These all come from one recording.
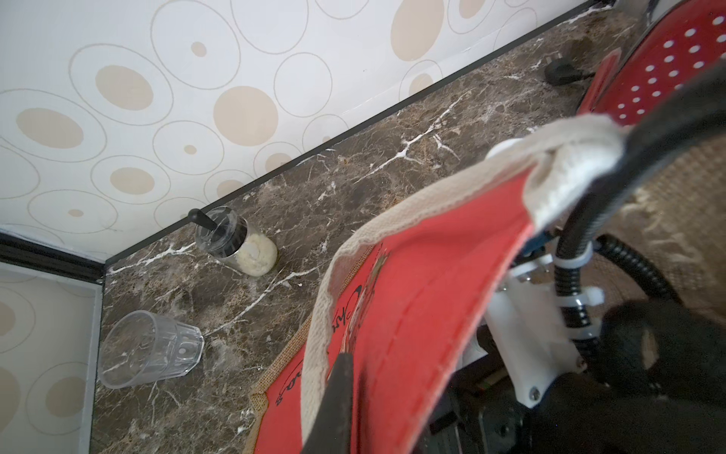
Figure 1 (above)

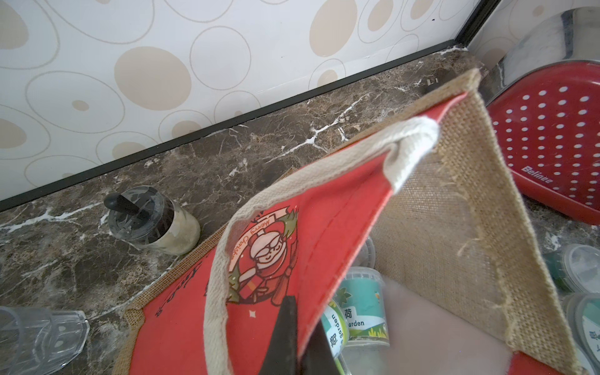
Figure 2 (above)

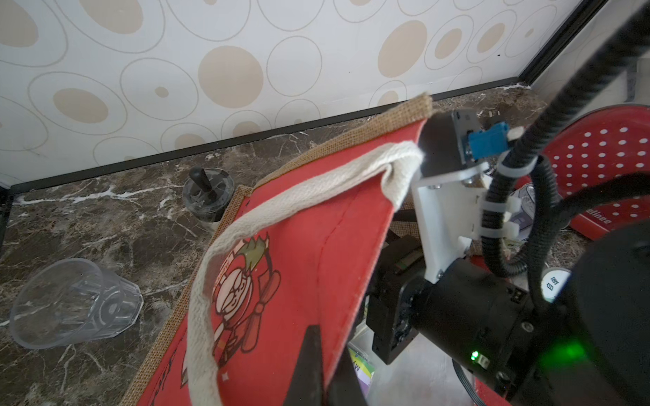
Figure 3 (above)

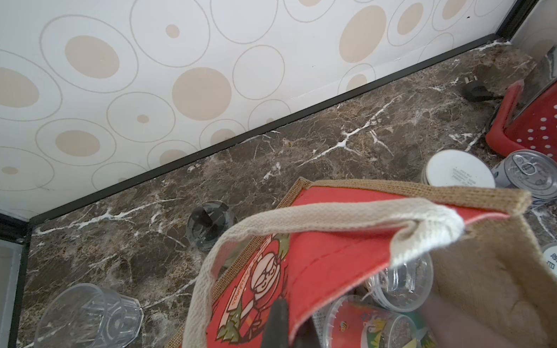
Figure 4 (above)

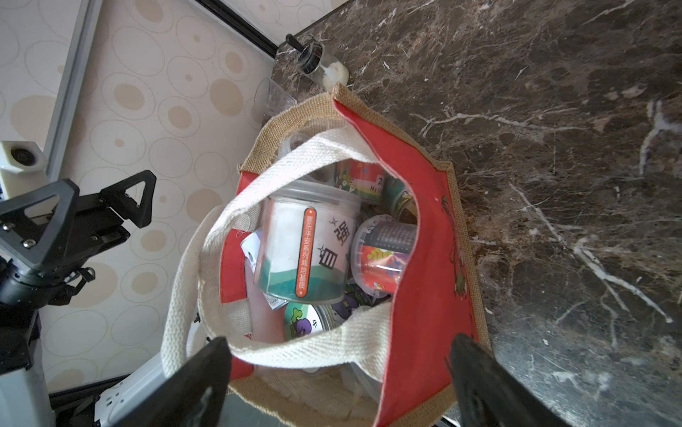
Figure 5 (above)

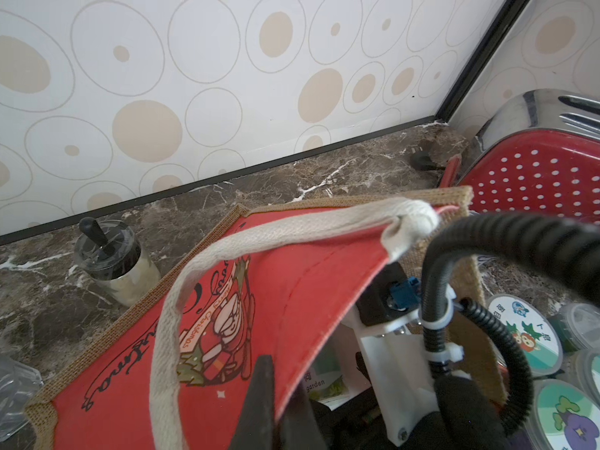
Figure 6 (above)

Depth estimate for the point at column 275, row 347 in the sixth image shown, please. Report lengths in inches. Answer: 3.6 in from the camera.
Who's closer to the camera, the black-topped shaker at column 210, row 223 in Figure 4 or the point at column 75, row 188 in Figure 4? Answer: The black-topped shaker at column 210, row 223 in Figure 4 is in front.
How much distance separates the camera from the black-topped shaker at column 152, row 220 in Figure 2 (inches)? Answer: I'd estimate 9.4 in.
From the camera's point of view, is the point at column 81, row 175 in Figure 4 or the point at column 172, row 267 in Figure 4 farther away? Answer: I'd go with the point at column 81, row 175 in Figure 4.
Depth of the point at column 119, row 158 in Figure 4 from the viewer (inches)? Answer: It's about 18.8 in away.
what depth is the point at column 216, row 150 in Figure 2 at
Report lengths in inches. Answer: It's about 15.9 in away.
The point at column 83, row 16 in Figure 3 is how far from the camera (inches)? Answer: 10.9 in or so.
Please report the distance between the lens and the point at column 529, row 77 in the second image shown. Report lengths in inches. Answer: Close to 11.0 in.
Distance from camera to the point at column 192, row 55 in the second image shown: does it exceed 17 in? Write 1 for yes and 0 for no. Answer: 0
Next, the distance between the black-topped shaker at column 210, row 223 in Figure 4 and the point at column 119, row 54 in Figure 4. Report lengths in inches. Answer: 10.3 in
